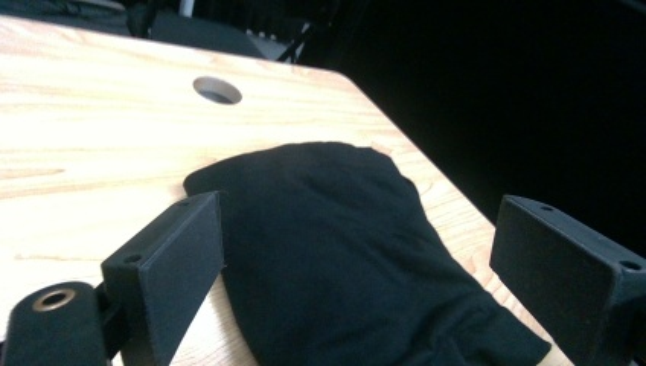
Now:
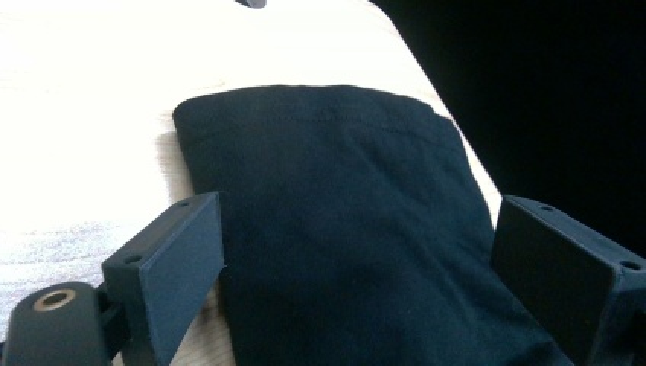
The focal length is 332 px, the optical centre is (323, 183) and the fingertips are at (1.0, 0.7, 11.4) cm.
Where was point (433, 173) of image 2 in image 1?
[364, 188]
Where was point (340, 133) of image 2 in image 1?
[283, 174]
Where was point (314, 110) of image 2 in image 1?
[265, 163]
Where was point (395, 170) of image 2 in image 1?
[330, 190]
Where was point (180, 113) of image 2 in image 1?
[187, 180]
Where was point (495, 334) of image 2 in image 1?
[426, 290]
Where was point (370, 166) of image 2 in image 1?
[308, 191]
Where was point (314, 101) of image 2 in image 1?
[265, 158]
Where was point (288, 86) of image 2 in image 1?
[248, 152]
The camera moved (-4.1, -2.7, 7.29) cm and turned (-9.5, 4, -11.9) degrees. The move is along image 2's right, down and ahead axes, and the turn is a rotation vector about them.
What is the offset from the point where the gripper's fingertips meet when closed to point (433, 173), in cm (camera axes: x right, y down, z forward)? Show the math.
Same point in image 1: (364, 188)
Lens distortion: small
Without the rotation = (364, 188) rotated by (9.5, -4, 11.9) degrees = (345, 139)
Shift in x = 345 - 433 = -88 px
Pixels from centre = 345 - 323 = 22 px
Depth = (focal length * move right - pixels from centre * move ahead) / shift = (332 * (-4.1) - 22 * 7.29) / (-88) = (-1361.2 - 160.38) / (-88) = -1521.58 / (-88) = 17.3 cm
Right of the camera = (x - centre x) * depth / focal length = (433 - 323) * 17.3 / 332 = 5.7 cm
Down from the camera = (y - centre y) * depth / focal length = (173 - 183) * 17.3 / 332 = -0.5 cm
From the fingertips = (right, down, depth) - fingertips = (5.7, -0.5, 17.3) - (1.0, 0.7, 11.4) = (4.7, -1.2, 5.9) cm
Between the fingers? no
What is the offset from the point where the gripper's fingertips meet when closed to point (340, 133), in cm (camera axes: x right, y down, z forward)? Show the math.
Same point in image 1: (283, 174)
Lens distortion: small
Without the rotation = (283, 174) rotated by (9.5, -4, 11.9) degrees = (267, 107)
Shift in x = 267 - 340 = -73 px
Pixels from centre = 267 - 323 = -56 px
Depth = (focal length * move right - pixels from centre * move ahead) / shift = (332 * (-4.1) - (-56) * 7.29) / (-73) = (-1361.2 - (-408.24)) / (-73) = -952.96 / (-73) = 13.1 cm
Right of the camera = (x - centre x) * depth / focal length = (340 - 323) * 13.1 / 332 = 0.7 cm
Down from the camera = (y - centre y) * depth / focal length = (133 - 183) * 13.1 / 332 = -2.0 cm
From the fingertips = (right, down, depth) - fingertips = (0.7, -2.0, 13.1) - (1.0, 0.7, 11.4) = (-0.3, -2.7, 1.7) cm
Between the fingers? no
